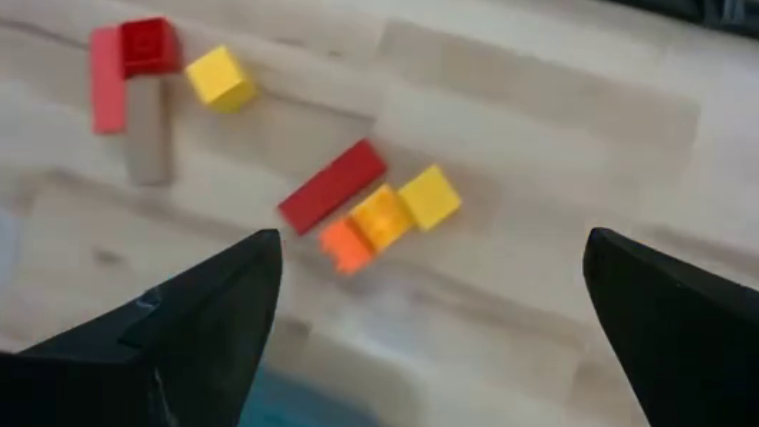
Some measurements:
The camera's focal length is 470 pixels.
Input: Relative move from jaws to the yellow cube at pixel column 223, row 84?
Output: Left 12.5cm; up 0.4cm; forward 21.0cm
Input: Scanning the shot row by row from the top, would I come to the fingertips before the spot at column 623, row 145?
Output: No
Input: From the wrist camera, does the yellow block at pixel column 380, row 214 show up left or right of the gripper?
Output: Left
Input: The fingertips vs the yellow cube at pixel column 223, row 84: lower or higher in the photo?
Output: Lower
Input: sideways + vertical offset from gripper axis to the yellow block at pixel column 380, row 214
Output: Left 2.2cm; down 7.3cm
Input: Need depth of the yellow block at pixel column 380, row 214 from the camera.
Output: About 29.8cm
